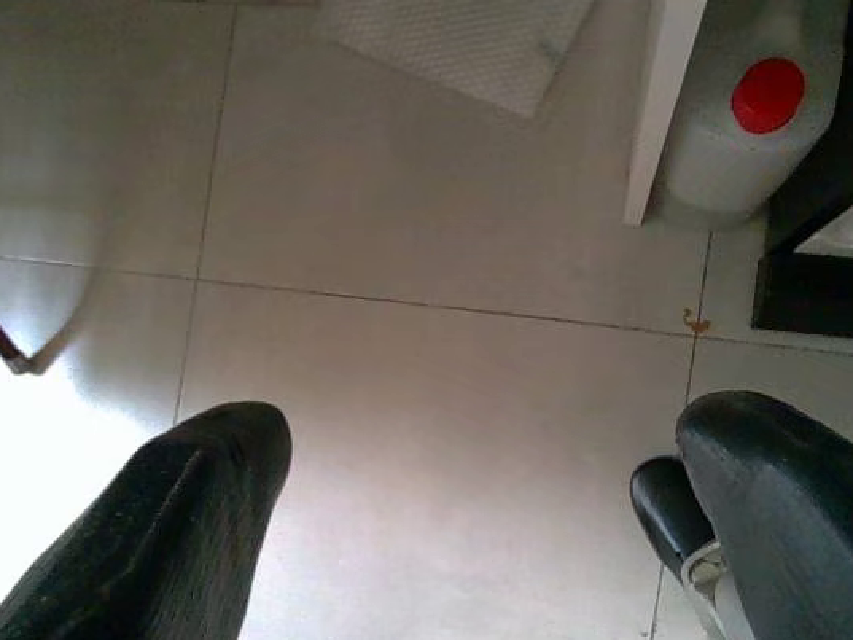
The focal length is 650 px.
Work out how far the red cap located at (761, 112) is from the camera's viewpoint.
41.4 cm

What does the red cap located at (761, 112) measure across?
4.2 cm

